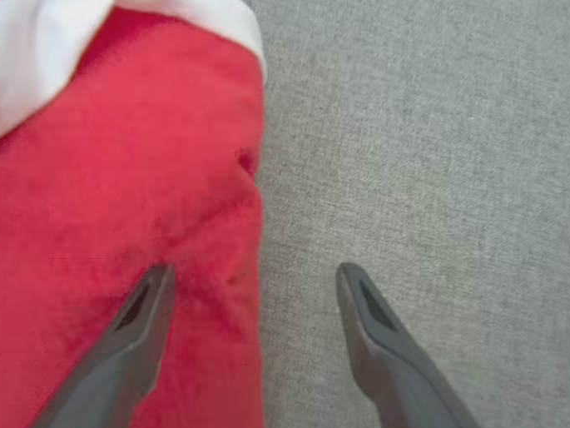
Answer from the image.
- Looking at this photo, what's the depth of the point at [473, 333], in cm? Round it.
- Approximately 12 cm.
- distance from camera to the point at [331, 382], in cm? Round it.
- Approximately 12 cm.
- Which one is more distant from the lens: the point at [460, 89] or the point at [297, 356]?
- The point at [460, 89].
- How far away from the viewer does the point at [334, 45] sit, in cm? Round it.
- Approximately 15 cm.
- How far does the point at [464, 95] lie from the point of view of this shot, in cm? Round it.
- Approximately 15 cm.
- What's the camera depth reading for the point at [309, 42], in cm? Round it.
- Approximately 15 cm.
